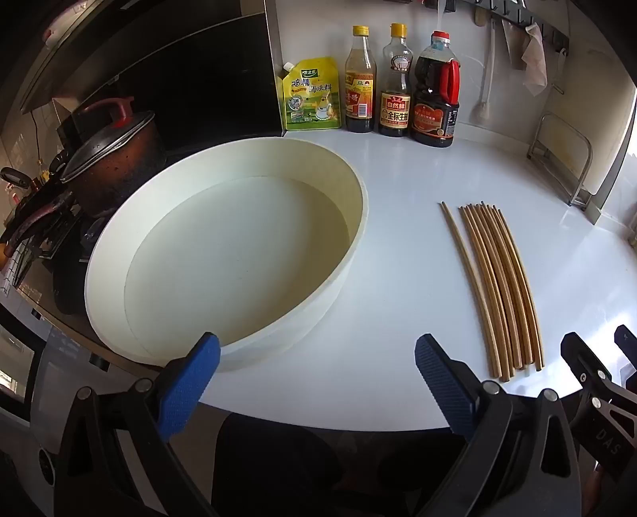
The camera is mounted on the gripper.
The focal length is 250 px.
Operator: Please tell me the depth of the wide white basin @ 223,247 as seen from the camera.
(A) 609 millimetres (B) 384 millimetres (C) 153 millimetres (D) 242 millimetres
Robot: (D) 242 millimetres
Operator: Determine whether point 522,337 is positioned farther from the camera than point 486,131.
(A) No (B) Yes
Robot: (A) No
Operator: Point 391,288 nearer to the lens than point 493,127?
(A) No (B) Yes
Robot: (B) Yes
Operator: Please compute the straight-line distance between the wide white basin @ 223,247 and point 391,288.
(A) 175 millimetres (B) 84 millimetres
Robot: (A) 175 millimetres
Operator: Does point 427,293 appear deeper in the image than point 409,72?
(A) No (B) Yes
Robot: (A) No
Operator: For this image, determine the depth of point 198,351.
(A) 55 millimetres (B) 217 millimetres (C) 87 millimetres (D) 137 millimetres
Robot: (C) 87 millimetres
